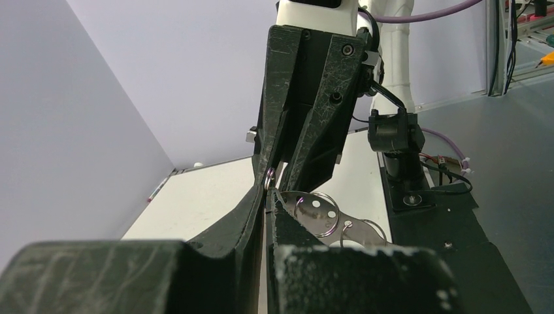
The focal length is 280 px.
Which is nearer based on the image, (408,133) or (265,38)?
(408,133)

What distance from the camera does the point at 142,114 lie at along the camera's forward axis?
99.1cm

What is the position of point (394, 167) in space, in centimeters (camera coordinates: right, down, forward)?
(22.5, 1.2, 53.0)

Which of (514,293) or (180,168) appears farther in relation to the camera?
(180,168)

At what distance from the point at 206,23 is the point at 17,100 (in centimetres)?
48.8

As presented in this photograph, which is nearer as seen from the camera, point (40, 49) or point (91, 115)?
point (40, 49)

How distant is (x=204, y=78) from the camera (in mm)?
865

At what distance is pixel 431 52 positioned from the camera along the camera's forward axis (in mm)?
695

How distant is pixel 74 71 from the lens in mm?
785

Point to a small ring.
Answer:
(269, 175)

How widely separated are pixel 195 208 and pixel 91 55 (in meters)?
0.56

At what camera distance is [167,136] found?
1.02m

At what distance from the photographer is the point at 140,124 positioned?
985 mm

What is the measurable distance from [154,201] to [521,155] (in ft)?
3.06

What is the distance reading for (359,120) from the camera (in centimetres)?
82.8

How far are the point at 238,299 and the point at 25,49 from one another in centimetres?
91.0

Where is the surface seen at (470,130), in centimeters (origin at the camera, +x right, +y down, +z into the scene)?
(42.6, -6.5, 61.1)

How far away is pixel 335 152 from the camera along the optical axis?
0.691 feet
